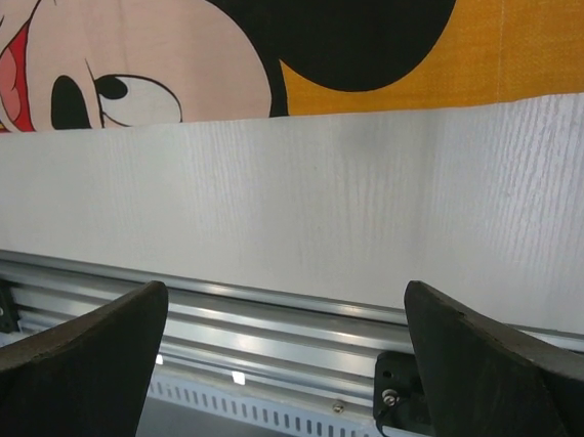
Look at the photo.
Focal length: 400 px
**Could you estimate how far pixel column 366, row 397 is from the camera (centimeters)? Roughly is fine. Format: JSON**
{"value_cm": 33}

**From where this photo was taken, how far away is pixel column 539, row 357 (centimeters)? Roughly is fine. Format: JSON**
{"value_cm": 8}

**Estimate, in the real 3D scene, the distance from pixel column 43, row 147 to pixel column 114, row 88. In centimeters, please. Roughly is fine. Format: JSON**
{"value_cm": 10}

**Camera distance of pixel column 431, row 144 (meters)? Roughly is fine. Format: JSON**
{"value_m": 0.24}

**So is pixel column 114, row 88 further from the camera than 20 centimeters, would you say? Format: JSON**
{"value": true}

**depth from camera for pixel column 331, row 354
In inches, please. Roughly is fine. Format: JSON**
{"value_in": 13}

